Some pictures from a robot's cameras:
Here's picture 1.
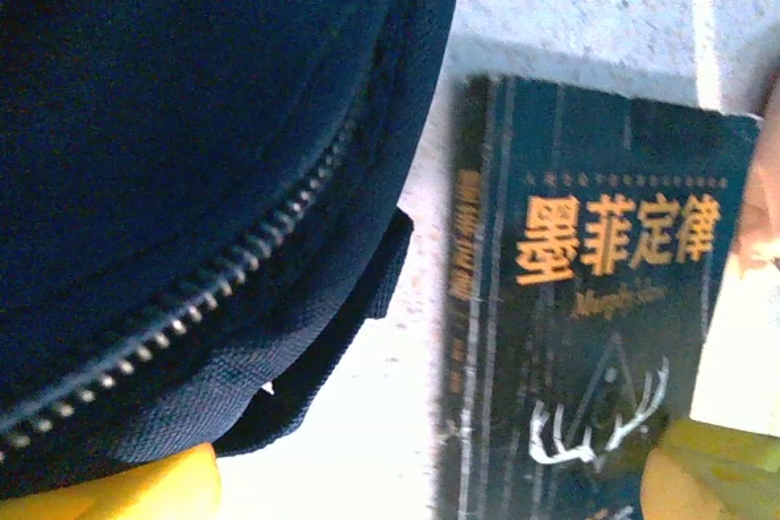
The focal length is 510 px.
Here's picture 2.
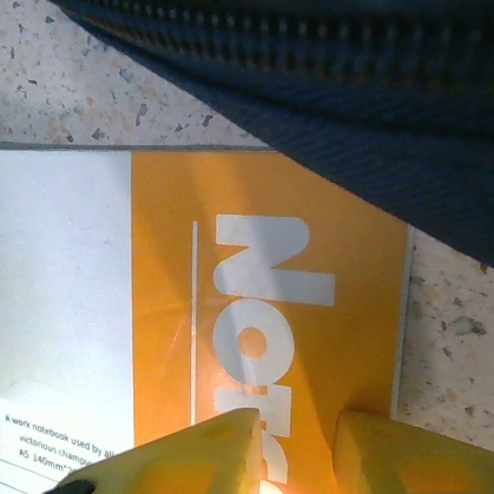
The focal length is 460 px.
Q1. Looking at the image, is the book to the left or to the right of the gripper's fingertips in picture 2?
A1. left

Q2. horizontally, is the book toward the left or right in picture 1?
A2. right

